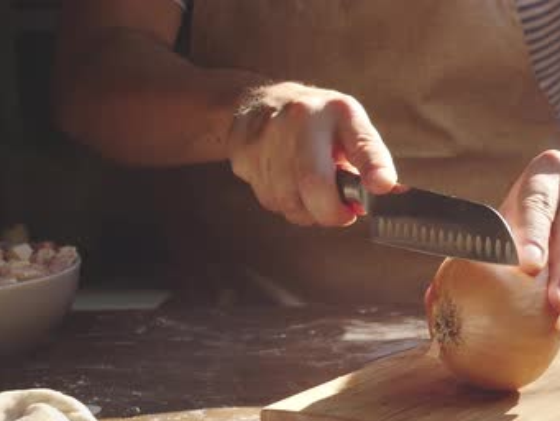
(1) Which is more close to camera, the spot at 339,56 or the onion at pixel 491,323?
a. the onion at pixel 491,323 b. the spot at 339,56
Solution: a
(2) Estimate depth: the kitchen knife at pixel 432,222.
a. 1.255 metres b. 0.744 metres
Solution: a
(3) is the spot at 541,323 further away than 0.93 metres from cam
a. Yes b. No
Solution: a
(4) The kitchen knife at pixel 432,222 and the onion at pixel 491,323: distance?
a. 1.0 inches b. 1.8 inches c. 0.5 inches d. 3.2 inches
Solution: d
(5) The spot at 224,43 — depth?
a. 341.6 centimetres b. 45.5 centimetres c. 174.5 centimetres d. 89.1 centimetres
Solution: c
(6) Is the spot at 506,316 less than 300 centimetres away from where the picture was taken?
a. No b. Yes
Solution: b
